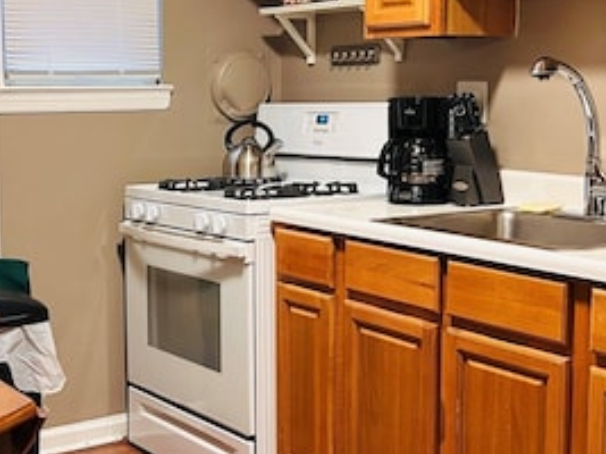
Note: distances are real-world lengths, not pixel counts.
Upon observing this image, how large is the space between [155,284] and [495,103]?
51.0 inches

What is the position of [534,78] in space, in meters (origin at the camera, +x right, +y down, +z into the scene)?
(0.64, -0.42, 2.99)

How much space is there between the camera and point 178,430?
353 centimetres

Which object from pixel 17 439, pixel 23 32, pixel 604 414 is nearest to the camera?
pixel 17 439

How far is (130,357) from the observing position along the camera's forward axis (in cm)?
379

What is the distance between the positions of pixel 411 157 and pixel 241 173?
794mm

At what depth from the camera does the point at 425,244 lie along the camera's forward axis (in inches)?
103

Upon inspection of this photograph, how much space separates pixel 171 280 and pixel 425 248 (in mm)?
1155

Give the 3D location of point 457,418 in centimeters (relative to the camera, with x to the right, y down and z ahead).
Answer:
(37, 47, 261)

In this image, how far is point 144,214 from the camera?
3582 millimetres

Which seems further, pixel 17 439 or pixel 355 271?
pixel 355 271

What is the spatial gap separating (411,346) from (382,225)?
32 cm

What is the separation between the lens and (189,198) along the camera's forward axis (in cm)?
334

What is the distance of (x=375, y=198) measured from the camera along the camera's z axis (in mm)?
3348

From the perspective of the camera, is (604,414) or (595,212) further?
(595,212)

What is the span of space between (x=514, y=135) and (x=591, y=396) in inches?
42.7

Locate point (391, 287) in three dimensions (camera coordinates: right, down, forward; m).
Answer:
(0.22, 0.15, 2.74)

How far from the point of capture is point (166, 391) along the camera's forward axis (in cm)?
356

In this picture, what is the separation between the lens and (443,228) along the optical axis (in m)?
2.82

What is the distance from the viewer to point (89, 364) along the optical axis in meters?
3.77

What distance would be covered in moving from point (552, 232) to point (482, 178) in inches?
11.1

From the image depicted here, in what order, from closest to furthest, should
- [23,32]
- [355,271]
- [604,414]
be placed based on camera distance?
[604,414]
[355,271]
[23,32]

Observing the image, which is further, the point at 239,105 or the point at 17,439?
the point at 239,105
